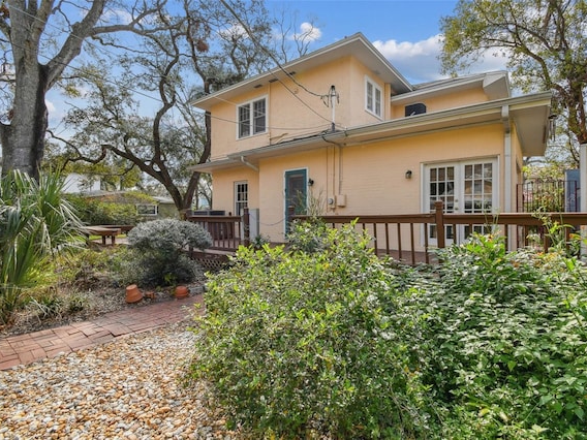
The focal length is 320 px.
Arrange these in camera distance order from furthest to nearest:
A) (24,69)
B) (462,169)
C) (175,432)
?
1. (24,69)
2. (462,169)
3. (175,432)

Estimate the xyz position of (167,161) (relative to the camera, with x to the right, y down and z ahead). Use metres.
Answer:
(-7.33, -3.42, 19.03)

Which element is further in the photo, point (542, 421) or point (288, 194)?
point (288, 194)

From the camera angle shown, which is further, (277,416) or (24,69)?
(24,69)

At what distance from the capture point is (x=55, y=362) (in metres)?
3.31

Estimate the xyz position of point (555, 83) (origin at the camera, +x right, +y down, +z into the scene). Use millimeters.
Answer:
(10509, -5491, 12624)

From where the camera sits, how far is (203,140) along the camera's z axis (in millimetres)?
19194

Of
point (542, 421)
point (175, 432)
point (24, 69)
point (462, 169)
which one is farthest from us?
point (24, 69)

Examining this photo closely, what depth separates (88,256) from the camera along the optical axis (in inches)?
267

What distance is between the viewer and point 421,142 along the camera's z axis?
6.76 metres

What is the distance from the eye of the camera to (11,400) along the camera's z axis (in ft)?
8.72

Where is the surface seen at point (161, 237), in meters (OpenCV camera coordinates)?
(-2.33, 0.30, 5.76)

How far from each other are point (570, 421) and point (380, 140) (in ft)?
20.9

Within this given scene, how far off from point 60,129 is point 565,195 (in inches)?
872

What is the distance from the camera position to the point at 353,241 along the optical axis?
2.49m

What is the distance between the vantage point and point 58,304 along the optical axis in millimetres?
4609

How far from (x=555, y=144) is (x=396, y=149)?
50.7ft

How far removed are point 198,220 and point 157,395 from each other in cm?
581

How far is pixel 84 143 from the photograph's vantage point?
17488 millimetres

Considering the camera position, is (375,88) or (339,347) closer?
(339,347)

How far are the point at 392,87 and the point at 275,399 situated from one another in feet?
36.8

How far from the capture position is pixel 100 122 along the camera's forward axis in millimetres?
17132

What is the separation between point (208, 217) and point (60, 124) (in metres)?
14.5
